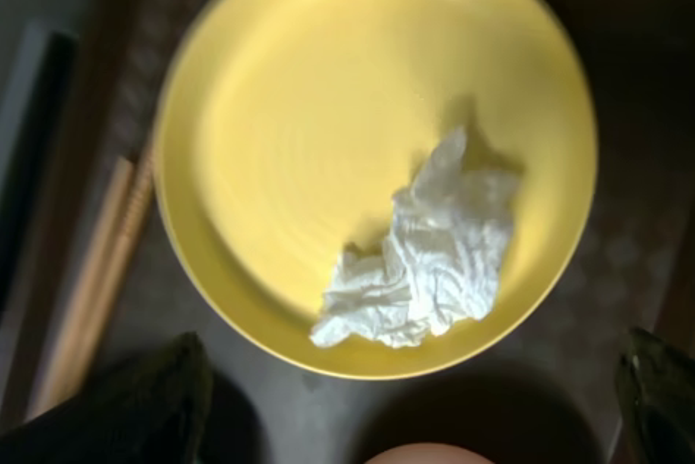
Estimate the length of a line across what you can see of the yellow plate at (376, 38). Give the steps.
Real size ≈ 19.0 cm
Opposite edges: (156, 157), (596, 157)
Size in the image = 596 − 156 = 440 px
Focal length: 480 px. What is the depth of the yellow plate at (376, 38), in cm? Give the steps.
Distance = focal length × real size / size in the image = 480 × 19.0 / 440 = 20.7 cm
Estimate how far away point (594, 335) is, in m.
0.206
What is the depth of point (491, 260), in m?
0.180
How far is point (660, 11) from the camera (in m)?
0.202
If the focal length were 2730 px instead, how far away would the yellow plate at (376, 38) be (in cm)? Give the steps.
Distance = focal length × real size / size in the image = 2730 × 19.0 / 440 = 117.9 cm
